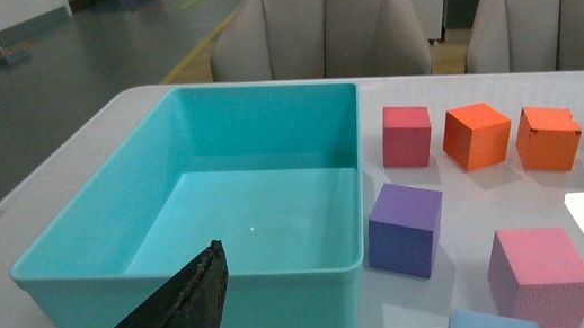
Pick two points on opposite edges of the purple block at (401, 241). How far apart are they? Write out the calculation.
Actual size ≈ 8.1 cm
Edges: (396, 273), (410, 187)
Apparent size = √((410 − 396)² + (273 − 187)²) = 87 px
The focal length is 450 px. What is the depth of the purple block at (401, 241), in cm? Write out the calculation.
Depth = focal length × actual size ÷ apparent size = 450 × 8.1 ÷ 87 = 41.9 cm
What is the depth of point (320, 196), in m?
0.532
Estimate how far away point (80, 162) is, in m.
0.621
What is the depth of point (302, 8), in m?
1.018
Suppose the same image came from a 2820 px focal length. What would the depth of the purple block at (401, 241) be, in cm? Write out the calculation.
Depth = focal length × actual size ÷ apparent size = 2820 × 8.1 ÷ 87 = 262.6 cm
